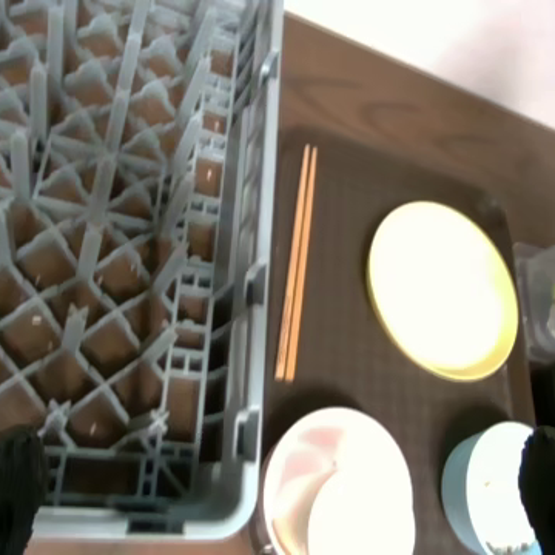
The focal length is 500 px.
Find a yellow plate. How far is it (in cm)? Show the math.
Pixel: (443, 292)
Edge pixels: (394, 212), (491, 373)
Size in the image = √((491 − 394)² + (373 − 212)²) = 188 px
True size ≈ 18.6 cm
Distance = focal length × true size ÷ size in the image = 500 × 18.6 ÷ 188 = 49.5 cm
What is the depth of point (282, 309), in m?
0.435
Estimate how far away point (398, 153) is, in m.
0.562
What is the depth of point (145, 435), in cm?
34.6
